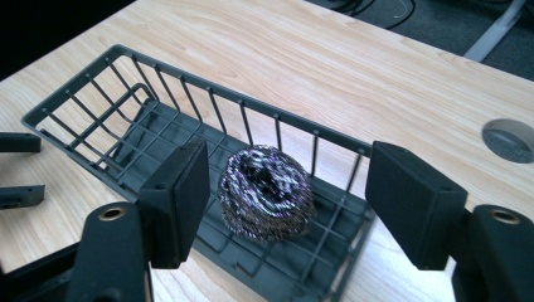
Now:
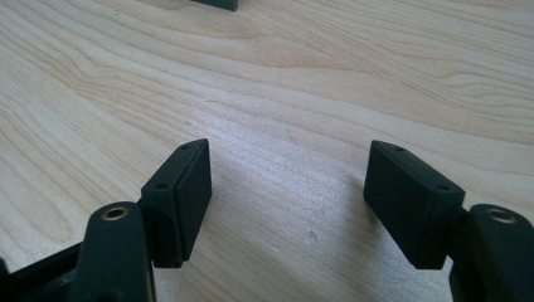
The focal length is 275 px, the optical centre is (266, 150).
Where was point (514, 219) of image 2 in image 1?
on the gripper
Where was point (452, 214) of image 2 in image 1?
on the gripper
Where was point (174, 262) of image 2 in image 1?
on the gripper
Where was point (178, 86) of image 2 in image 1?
out of view
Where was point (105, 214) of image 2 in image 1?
on the gripper
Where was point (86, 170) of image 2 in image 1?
out of view
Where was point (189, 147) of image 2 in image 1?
on the gripper
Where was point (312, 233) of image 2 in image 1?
out of view
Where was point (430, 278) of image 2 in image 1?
out of view
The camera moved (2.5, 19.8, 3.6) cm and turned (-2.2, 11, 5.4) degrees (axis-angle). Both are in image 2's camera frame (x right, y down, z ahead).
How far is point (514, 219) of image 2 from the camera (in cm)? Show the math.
Same point in image 1: it moves with the camera, so can't triangulate
Depth by eye ≈ 6.0 cm
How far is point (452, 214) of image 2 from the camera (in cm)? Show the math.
Same point in image 1: it moves with the camera, so can't triangulate
Depth by eye ≈ 6.5 cm
